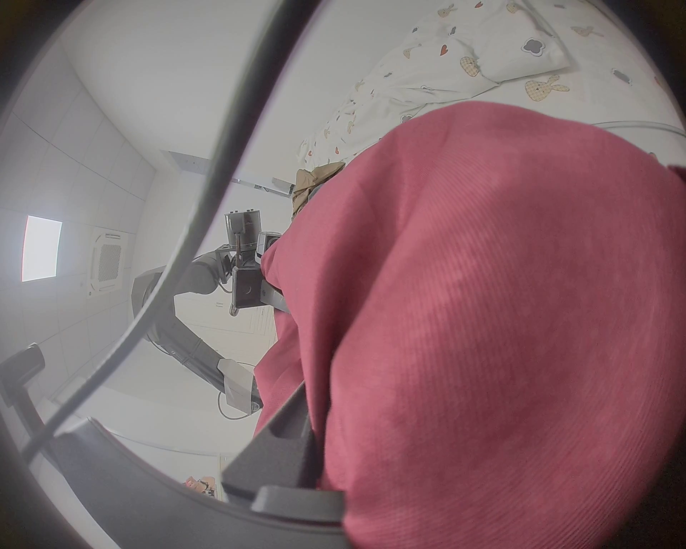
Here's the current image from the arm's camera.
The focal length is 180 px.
**How far into the scene is the spot at (278, 211), counting from the camera? Tell me briefly.**
11.7 ft or so.

**which is nearer, the spot at (294, 132) or the spot at (212, 302)
Tell me briefly.**
The spot at (294, 132), it seems.

**please estimate depth for the spot at (213, 307)
Tell me briefly.**
I'd estimate 8.5 ft.

**Please report the distance between the lens and the spot at (220, 335). Tell me briefly.**
Maybe 8.3 ft.

**Estimate depth: the spot at (266, 300). Tell me briefly.**
I'd estimate 0.7 ft.

**Could you work out the distance between the spot at (220, 335) and the spot at (278, 211)? Tell me briefly.**
It comes to 8.4 ft.

**Please report the distance between the lens and the spot at (250, 283). Tell me briefly.**
The depth is 0.7 ft.

